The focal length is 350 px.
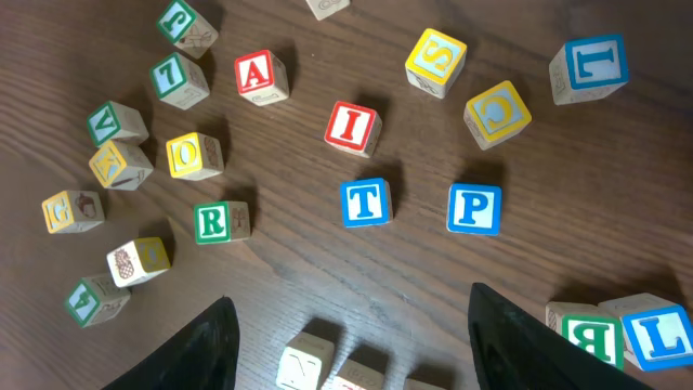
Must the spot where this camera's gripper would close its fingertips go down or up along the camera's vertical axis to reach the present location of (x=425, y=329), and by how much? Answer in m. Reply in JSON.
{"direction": "down", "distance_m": 0.061}

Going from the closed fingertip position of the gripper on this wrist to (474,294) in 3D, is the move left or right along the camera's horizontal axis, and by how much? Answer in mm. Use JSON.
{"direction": "right", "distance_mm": 35}

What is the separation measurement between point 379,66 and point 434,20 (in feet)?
0.170

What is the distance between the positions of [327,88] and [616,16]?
200 mm

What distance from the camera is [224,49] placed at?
0.993 feet

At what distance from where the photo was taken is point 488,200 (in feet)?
0.699

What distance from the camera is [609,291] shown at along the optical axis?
8.64 inches

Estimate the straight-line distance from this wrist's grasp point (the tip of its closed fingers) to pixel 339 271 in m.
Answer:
0.172

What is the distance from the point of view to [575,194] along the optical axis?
0.228 m

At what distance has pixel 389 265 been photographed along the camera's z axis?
0.256 m

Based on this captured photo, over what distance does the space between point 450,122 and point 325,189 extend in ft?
0.342

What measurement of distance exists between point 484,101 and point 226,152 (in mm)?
203

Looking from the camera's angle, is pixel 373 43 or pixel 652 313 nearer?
pixel 652 313

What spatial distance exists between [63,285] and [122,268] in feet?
0.360

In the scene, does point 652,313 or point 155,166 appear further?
point 155,166

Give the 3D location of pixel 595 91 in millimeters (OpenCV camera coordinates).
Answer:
(152, -61, 210)

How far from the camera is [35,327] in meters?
0.338

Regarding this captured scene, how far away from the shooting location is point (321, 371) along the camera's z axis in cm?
23.6

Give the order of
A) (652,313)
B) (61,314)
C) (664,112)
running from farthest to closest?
(61,314)
(664,112)
(652,313)

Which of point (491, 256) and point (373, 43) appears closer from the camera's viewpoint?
point (491, 256)

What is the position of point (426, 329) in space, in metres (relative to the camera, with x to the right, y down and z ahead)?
(0.059, 0.096, 0.246)

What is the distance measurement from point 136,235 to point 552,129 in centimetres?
34.5

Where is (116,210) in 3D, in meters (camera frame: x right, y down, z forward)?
(-0.209, 0.016, 0.322)

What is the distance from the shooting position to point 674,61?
219mm

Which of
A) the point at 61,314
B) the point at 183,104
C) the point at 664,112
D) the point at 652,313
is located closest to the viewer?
the point at 652,313

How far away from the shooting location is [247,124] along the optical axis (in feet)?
0.959

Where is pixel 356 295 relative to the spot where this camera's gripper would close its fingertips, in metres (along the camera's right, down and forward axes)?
(0.010, 0.041, 0.166)
